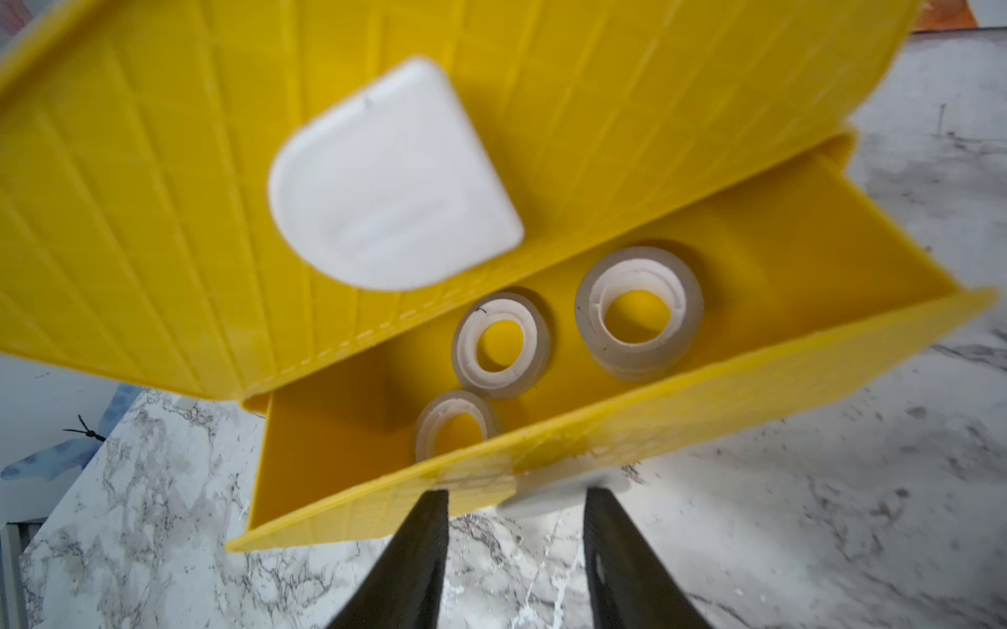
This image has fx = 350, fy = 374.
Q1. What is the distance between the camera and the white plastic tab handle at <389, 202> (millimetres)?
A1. 58 mm

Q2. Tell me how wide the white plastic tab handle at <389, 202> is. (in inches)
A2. 1.4 in

